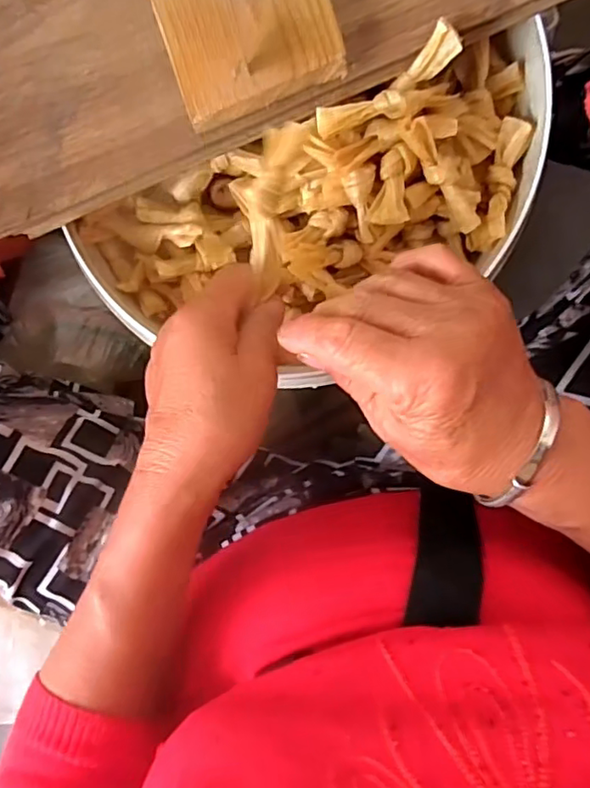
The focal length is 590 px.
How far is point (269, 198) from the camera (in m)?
0.293
